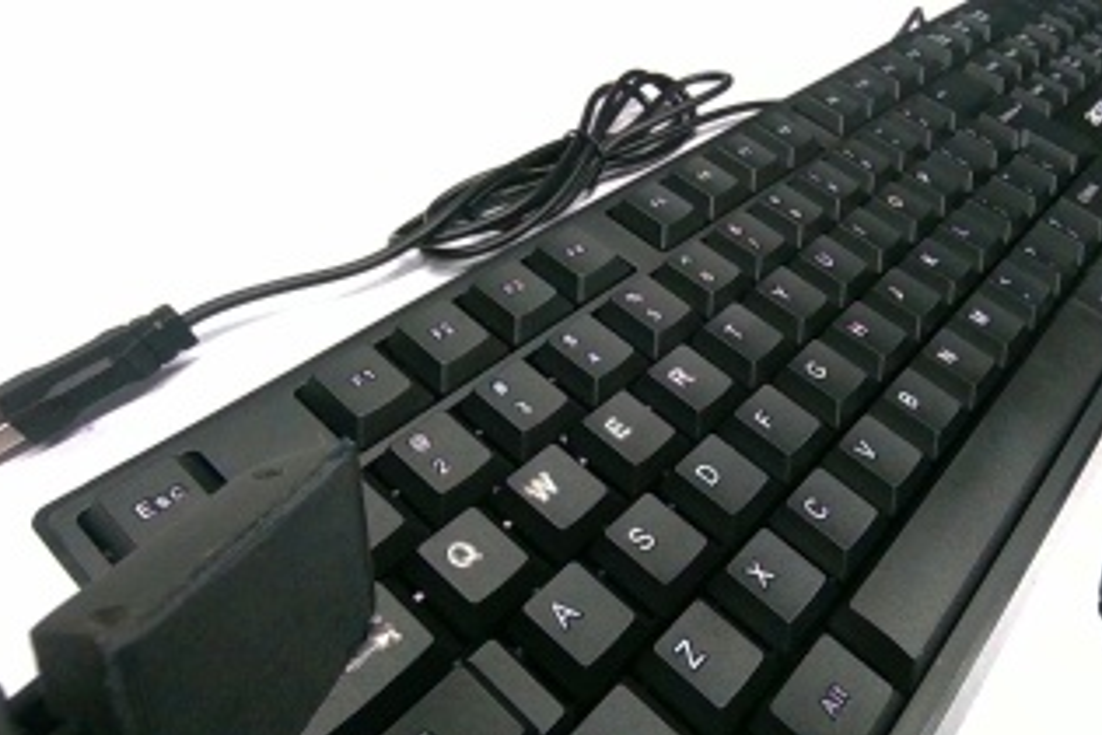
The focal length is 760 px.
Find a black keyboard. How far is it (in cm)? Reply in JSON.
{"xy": [722, 428], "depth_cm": 15.2}
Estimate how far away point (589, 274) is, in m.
0.168
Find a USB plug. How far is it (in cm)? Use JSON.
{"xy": [64, 390], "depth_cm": 14.3}
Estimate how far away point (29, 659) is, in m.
0.122
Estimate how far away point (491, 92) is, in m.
0.252
